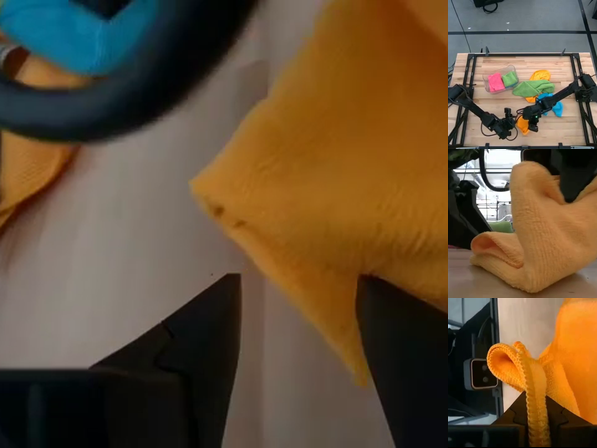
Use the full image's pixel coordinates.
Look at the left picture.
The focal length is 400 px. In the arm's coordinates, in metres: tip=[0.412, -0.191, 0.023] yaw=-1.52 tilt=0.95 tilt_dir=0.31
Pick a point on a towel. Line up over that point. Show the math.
Towel: pixel (336, 316)
Spot straight below the gripper: (318, 311)
Gap right in the image ~ 0.005 m
Gap up in the image ~ -0.001 m
Image right, in the arm's axes = (cos(yaw), sin(yaw)) = (cos(-1.52), sin(-1.52)) = (0.051, -0.999)
Image up, in the arm's axes = (-sin(yaw), cos(yaw)) = (0.999, 0.051)
Move = gap right * image right + gap up * image up = 0.005 * (0.051, -0.999) + (-0.001) * (0.999, 0.051) = (-0.001, -0.005) m
Target = tip + move = (0.412, -0.191) + (-0.001, -0.005) = (0.411, -0.196) m
Length of the move = sqrt((-0.001)**2 + (-0.005)**2) = 0.005 m
Lined up already (within 0.02 m)? 0.005 < 0.02, so yes
